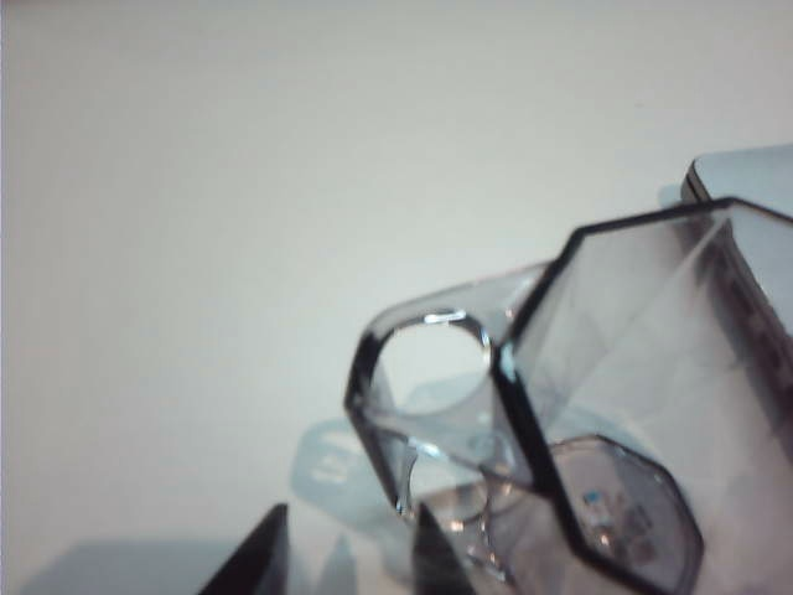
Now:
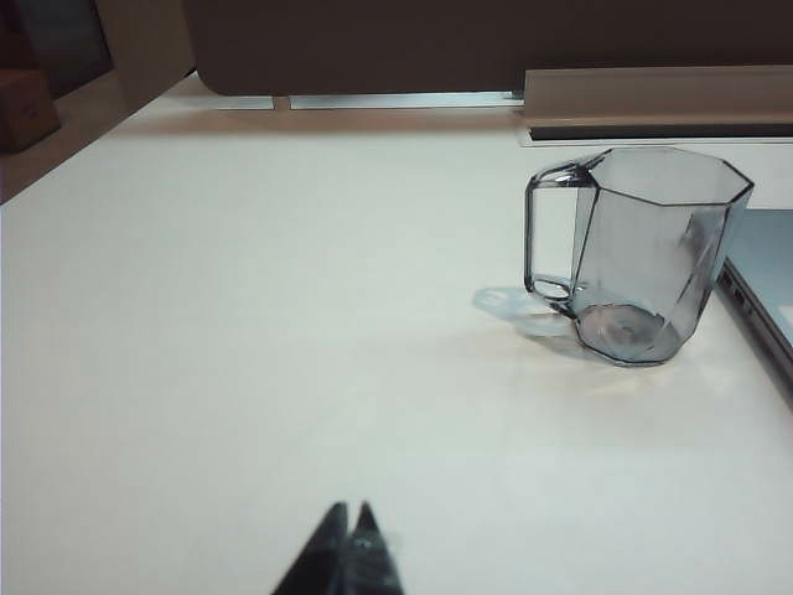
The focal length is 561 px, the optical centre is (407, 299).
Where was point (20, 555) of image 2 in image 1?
out of view
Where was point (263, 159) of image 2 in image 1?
out of view
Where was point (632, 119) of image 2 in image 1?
out of view
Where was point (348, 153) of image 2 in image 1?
[52, 32]
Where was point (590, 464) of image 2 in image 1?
out of view
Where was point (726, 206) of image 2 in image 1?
out of view
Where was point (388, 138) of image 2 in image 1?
out of view
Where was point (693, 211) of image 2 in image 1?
out of view
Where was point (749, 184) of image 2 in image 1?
out of view
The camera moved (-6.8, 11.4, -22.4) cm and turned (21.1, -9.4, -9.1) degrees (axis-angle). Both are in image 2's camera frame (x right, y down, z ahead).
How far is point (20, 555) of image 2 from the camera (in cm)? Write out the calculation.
Match in image 1: out of view, so can't triangulate
Depth: about 23.8 cm
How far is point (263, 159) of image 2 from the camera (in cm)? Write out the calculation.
Match in image 1: out of view, so can't triangulate
Depth: about 62.0 cm
